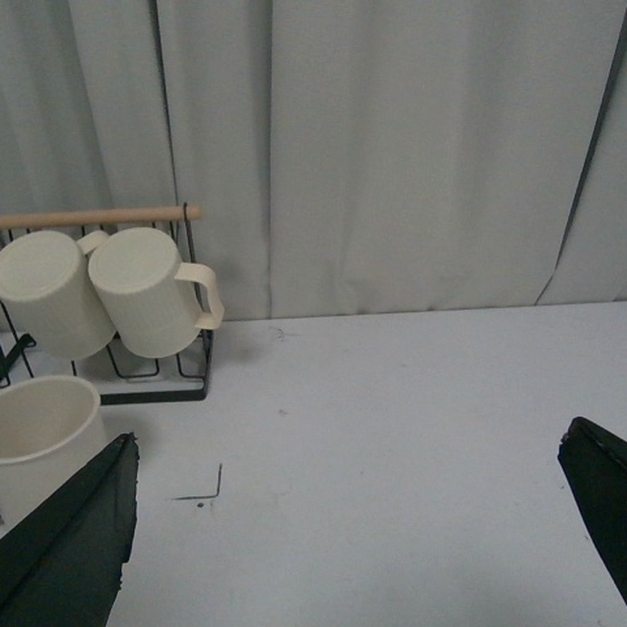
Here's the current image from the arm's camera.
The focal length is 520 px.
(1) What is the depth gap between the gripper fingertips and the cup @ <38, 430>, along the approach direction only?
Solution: 24.9cm
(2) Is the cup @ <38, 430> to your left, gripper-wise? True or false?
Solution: true
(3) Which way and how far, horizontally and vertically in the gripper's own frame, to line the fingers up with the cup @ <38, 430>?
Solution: left by 21.5cm / down by 22.5cm
